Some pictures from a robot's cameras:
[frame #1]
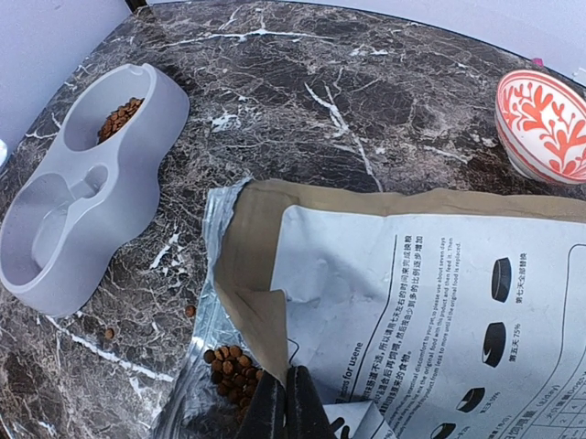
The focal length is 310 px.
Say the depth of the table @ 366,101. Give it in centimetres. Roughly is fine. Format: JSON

{"answer_cm": 29}

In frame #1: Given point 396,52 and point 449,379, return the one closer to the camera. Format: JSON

{"answer": "point 449,379"}

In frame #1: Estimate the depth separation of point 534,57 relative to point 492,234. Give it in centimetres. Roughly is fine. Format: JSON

{"answer_cm": 18}

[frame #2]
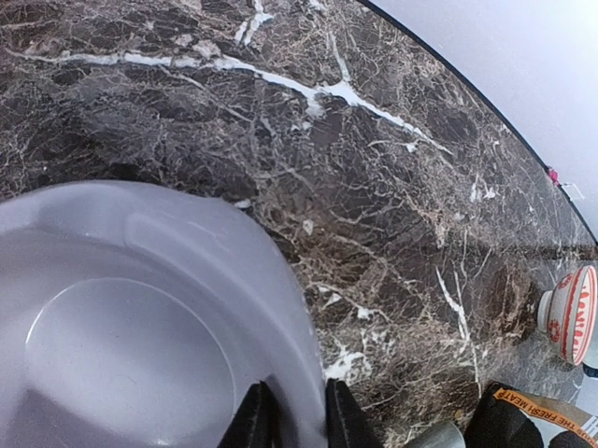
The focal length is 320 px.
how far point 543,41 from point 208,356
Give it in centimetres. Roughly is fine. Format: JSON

{"answer_cm": 33}

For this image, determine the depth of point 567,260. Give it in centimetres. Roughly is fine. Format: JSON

{"answer_cm": 34}

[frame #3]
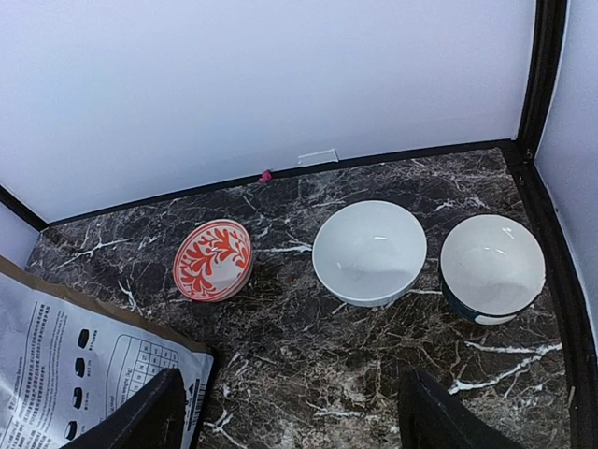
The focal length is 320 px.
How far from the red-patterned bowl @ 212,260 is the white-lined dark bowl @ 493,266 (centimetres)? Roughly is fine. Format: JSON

{"answer_cm": 35}

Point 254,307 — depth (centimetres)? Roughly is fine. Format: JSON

{"answer_cm": 40}

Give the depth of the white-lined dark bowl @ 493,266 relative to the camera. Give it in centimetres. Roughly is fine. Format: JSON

{"answer_cm": 28}

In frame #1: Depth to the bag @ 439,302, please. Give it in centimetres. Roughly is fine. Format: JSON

{"answer_cm": 11}

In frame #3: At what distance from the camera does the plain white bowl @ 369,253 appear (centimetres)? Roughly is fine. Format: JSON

{"answer_cm": 36}

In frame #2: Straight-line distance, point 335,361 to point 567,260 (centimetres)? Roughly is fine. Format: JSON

{"answer_cm": 41}

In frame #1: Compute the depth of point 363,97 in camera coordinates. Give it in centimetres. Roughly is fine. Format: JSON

{"answer_cm": 29}

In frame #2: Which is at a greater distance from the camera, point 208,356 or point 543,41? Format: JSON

{"answer": "point 543,41"}

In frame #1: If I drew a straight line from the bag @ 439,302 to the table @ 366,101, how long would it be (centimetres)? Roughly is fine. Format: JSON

{"answer_cm": 23}

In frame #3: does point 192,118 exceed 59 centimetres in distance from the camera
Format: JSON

{"answer": false}

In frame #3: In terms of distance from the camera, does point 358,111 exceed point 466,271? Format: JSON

{"answer": true}

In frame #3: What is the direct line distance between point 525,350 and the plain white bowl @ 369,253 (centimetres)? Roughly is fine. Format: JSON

{"answer_cm": 21}

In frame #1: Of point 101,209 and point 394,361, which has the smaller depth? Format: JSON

{"answer": "point 394,361"}

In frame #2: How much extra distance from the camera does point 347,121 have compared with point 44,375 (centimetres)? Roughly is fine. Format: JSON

{"answer_cm": 8}

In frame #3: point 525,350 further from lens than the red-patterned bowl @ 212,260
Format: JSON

{"answer": false}

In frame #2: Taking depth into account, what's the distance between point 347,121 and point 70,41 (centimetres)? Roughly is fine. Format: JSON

{"answer_cm": 16}

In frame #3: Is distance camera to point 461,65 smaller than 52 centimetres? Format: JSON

{"answer": true}

